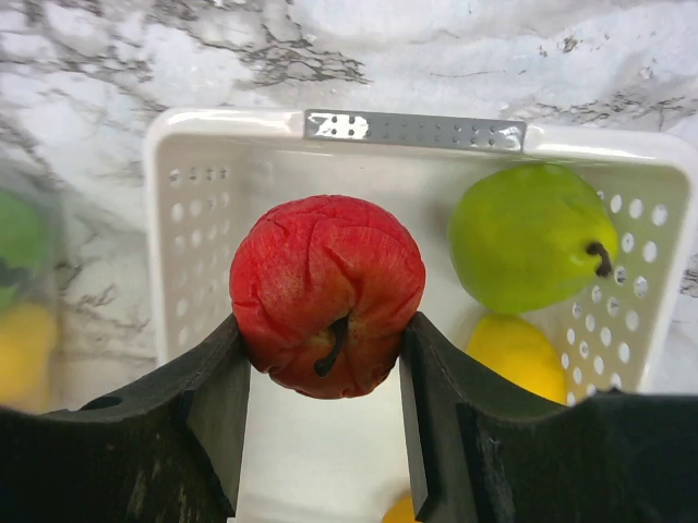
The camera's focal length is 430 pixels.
(1) Could a parallel gripper set to 4 inches close around the red apple? Return JSON.
Solution: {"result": true}
(2) Which is at less depth: the green fruit located at column 531, row 233 or the yellow fruit located at column 505, row 343? Return JSON.
Solution: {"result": "green fruit"}
(3) Looking at this photo, what's the depth of the red apple, in inches? Return JSON.
Solution: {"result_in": 4.5}
(4) Q: distance between the red apple located at column 328, row 275 and the green fruit located at column 531, row 233, in inches? Return JSON.
Solution: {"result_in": 3.5}
(5) From this photo, how wide is the green fruit located at column 531, row 233, in inches? Return JSON.
Solution: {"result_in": 2.6}
